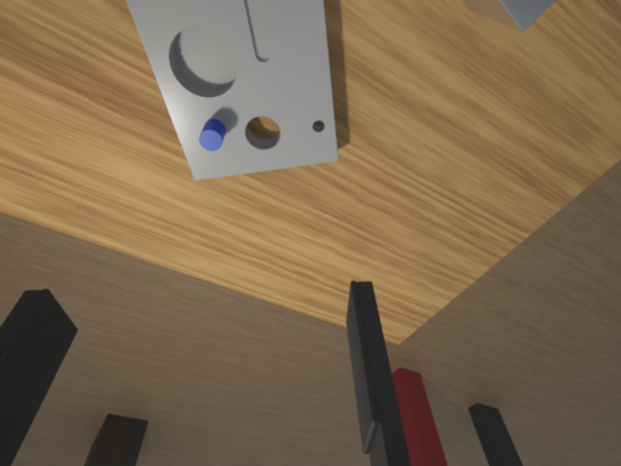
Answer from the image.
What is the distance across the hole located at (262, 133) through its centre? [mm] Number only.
32
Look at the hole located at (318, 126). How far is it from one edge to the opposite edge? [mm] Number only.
11
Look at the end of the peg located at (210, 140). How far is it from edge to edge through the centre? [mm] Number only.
19
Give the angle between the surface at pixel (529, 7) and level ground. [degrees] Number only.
0
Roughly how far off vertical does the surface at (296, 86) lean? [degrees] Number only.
90
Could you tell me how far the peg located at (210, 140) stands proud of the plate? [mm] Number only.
23
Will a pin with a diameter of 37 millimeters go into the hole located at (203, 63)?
yes
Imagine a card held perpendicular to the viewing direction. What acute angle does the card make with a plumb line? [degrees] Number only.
51
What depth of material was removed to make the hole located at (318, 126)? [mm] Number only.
15
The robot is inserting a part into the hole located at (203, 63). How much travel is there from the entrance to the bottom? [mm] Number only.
15
